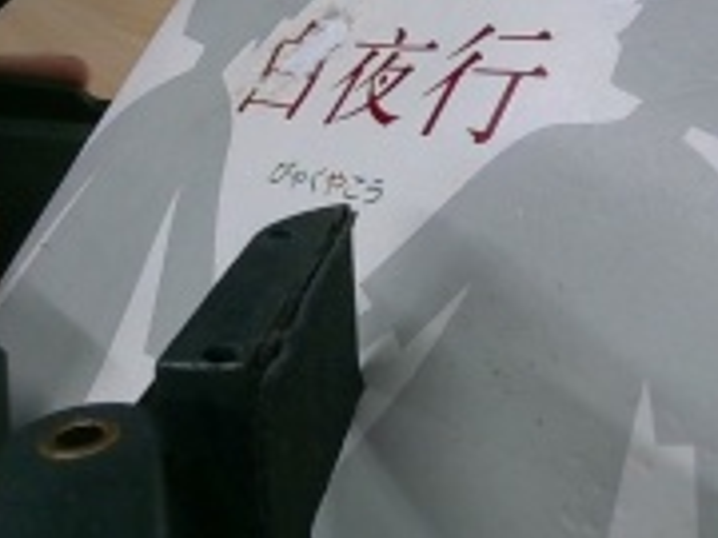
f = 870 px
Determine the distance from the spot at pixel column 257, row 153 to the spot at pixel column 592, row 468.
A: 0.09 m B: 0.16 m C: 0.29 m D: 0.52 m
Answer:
A
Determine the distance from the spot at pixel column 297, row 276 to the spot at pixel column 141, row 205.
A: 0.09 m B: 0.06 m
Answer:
A
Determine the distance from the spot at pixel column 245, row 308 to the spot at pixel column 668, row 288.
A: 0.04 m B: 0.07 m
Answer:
A
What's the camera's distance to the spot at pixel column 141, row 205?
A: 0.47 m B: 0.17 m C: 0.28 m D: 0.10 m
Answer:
B
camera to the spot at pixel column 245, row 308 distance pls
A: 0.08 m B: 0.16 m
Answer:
A
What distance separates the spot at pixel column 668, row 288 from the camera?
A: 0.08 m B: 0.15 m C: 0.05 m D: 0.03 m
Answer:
A
